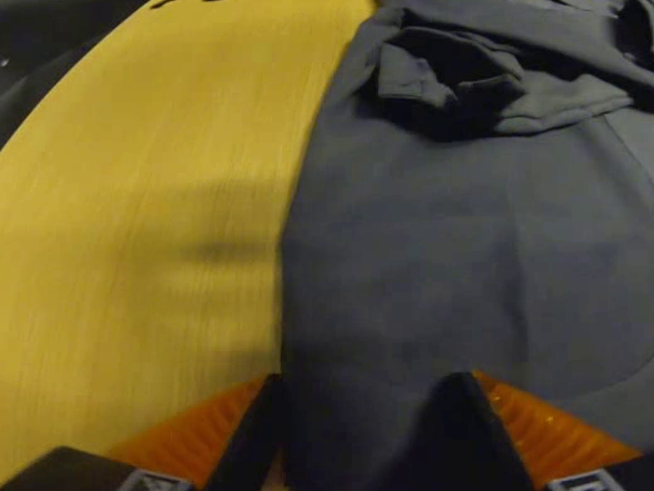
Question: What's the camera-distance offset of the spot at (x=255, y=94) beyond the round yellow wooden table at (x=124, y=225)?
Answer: 5.9cm.

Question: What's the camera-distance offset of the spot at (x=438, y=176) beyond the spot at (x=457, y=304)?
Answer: 3.7cm.

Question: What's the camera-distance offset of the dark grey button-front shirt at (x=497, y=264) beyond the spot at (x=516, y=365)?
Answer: 2.4cm.

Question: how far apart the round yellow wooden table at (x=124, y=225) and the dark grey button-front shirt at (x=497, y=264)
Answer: 19.2cm.

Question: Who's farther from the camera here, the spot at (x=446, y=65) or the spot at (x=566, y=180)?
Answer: The spot at (x=446, y=65).

